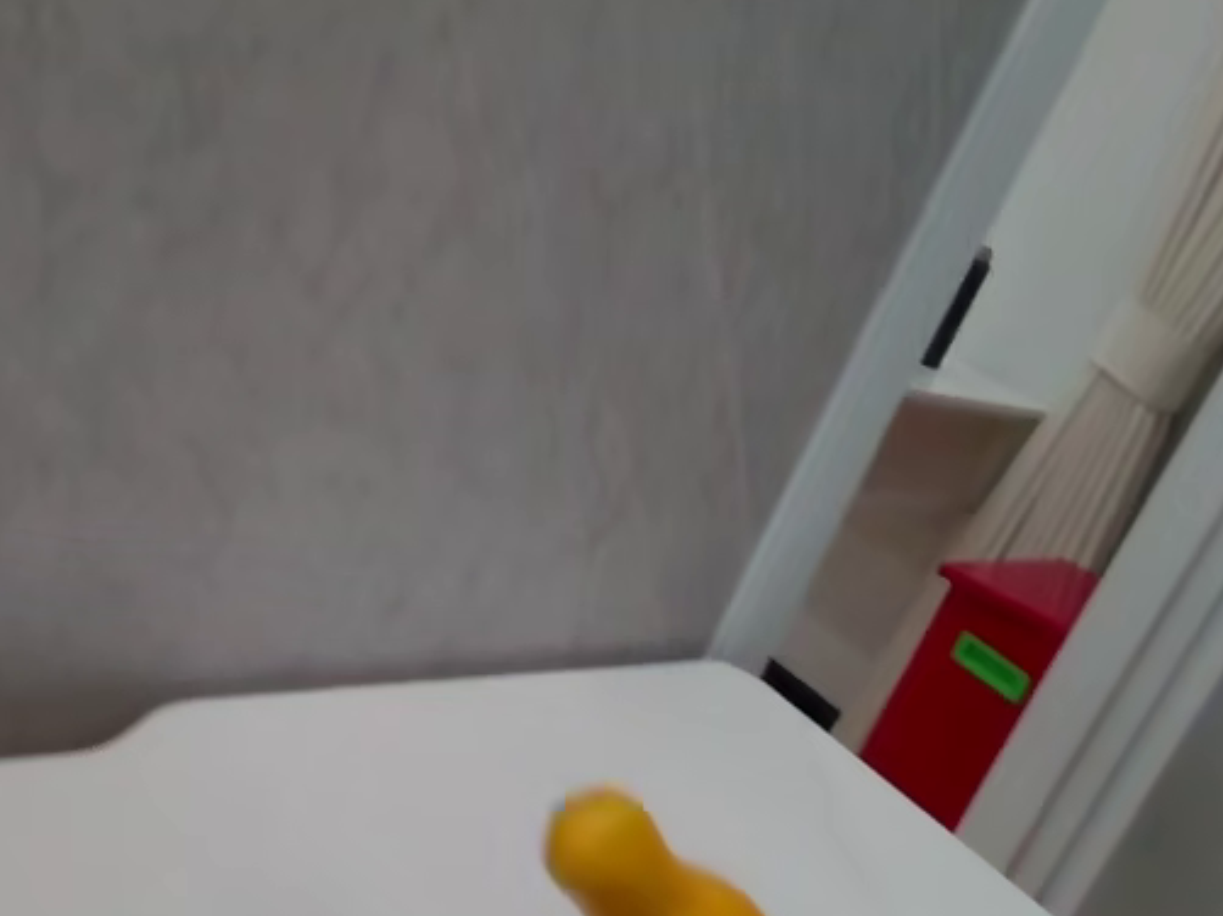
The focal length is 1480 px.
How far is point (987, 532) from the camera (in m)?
1.994
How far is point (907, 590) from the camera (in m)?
2.066
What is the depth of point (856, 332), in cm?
76.3
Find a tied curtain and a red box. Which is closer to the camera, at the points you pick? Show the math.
Tied curtain: pixel (1209, 244), depth ≈ 178.7 cm
Red box: pixel (980, 683), depth ≈ 148.3 cm
Depths: 148.3 < 178.7
Answer: red box
